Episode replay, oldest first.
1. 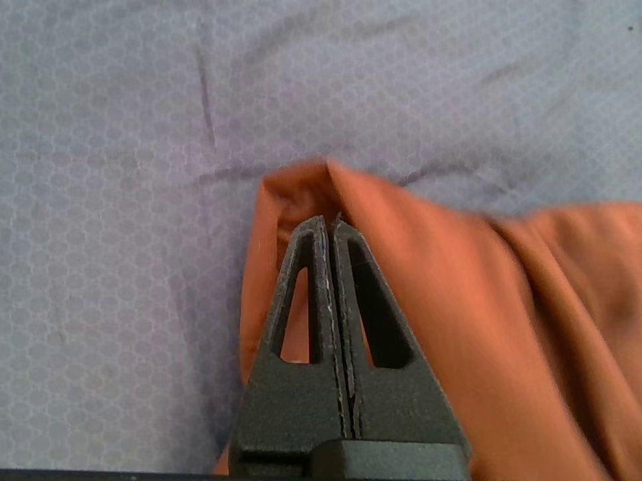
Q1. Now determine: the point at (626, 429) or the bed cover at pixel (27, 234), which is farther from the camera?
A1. the point at (626, 429)

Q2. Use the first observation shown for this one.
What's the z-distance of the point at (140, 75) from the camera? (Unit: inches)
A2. 7.6 inches

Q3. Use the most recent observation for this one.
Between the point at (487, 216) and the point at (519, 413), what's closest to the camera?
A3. the point at (519, 413)

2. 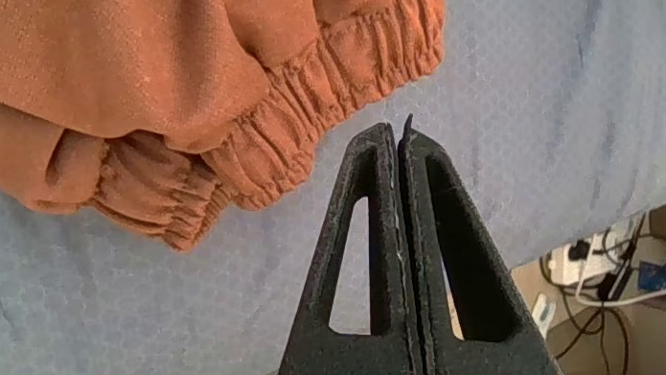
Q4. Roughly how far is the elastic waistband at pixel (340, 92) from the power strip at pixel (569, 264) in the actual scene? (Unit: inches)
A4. 44.3 inches

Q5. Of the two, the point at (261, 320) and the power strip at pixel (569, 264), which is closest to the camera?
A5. the point at (261, 320)

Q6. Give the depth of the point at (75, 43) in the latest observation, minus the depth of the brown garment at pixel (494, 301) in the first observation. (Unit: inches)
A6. -1.8 inches

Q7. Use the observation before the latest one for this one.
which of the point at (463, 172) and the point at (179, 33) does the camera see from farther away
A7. the point at (463, 172)

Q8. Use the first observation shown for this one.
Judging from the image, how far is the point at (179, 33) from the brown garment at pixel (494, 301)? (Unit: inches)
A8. 7.5 inches

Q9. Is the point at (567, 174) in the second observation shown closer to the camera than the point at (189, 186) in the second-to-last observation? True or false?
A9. false

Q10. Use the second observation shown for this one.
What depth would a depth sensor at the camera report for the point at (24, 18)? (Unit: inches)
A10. 6.0 inches

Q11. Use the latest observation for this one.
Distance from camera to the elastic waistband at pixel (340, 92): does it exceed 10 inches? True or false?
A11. false

